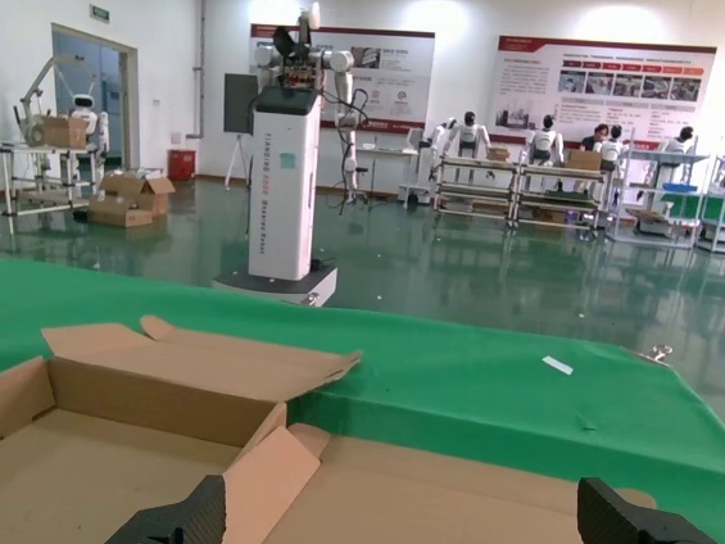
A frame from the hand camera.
Input: How far off is the point at (x=152, y=205) from whoever took this picture?
a: 2.54 m b: 1.29 m c: 4.98 m d: 9.76 m
Output: c
Input: How far off is the point at (x=105, y=143) from whoever took this picture?
a: 19.12 m b: 5.29 m c: 36.36 m d: 10.05 m
Output: b
Input: How far off is the point at (x=475, y=289) from whoever took this picture?
a: 6.34 m b: 3.64 m
Output: b
